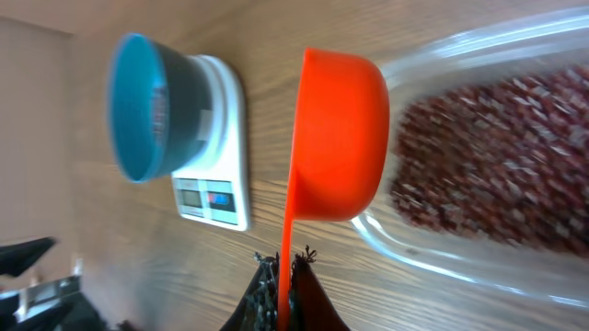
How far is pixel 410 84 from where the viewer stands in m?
0.230

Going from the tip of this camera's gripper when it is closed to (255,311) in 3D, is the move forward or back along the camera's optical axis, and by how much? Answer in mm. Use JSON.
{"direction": "back", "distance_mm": 34}

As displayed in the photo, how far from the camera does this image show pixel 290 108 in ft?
1.032

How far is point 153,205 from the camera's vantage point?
0.555 metres

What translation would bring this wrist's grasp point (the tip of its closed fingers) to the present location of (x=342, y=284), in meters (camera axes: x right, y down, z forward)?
(0.048, 0.079, 0.187)

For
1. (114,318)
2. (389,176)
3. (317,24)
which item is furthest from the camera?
(114,318)

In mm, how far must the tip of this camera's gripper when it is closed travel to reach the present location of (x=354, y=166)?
40

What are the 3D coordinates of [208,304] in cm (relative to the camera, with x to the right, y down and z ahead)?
(-12.5, 21.0, 44.3)

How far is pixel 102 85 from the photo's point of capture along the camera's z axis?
0.714m

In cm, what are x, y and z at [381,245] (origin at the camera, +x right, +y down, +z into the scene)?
(7.6, 7.0, 25.3)

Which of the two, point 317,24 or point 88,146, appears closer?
point 317,24

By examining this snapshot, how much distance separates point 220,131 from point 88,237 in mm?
782

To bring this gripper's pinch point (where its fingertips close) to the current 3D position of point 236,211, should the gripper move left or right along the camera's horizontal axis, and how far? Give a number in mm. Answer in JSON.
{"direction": "left", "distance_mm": 67}

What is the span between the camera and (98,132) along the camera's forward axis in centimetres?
76.0

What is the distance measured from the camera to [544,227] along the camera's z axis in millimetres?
151

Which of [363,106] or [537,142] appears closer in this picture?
[363,106]

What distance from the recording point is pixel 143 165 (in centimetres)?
38.3

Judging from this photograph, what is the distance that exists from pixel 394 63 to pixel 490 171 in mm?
112

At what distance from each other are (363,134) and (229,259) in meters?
0.349

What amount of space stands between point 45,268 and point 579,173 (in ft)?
4.058

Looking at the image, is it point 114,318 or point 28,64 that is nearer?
point 114,318

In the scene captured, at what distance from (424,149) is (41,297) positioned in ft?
3.958

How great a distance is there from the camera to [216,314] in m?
0.429

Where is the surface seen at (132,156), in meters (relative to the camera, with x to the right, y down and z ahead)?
(-0.208, -0.010, 0.387)

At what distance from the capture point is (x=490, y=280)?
20.1 cm

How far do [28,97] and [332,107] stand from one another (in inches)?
43.13

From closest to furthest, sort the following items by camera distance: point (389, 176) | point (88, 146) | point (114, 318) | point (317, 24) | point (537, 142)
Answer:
point (537, 142)
point (389, 176)
point (317, 24)
point (114, 318)
point (88, 146)
